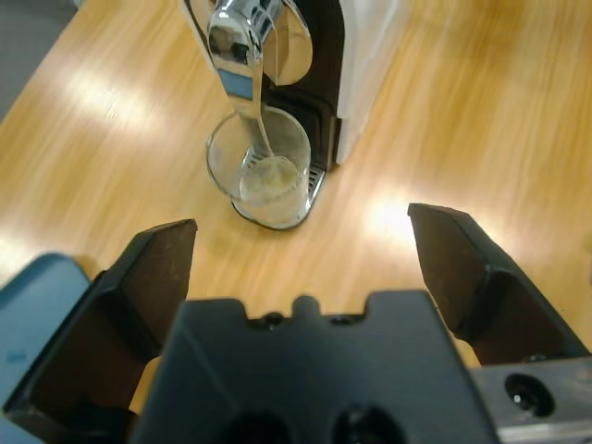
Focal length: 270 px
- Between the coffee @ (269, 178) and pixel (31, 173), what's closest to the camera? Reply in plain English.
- For the coffee @ (269, 178) versus pixel (31, 173), closer to the camera is the coffee @ (269, 178).
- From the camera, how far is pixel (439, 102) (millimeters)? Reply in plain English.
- Pixel (439, 102) has a depth from the camera of 309 mm.
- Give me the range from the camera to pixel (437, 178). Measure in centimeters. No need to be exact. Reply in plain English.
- Looking through the camera, pixel (437, 178) is about 29 cm away.
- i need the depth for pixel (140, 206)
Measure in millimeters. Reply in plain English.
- Looking through the camera, pixel (140, 206) is about 302 mm away.
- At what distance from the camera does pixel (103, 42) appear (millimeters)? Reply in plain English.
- Pixel (103, 42) is at a depth of 347 mm.
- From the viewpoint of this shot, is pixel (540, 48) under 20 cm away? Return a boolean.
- false
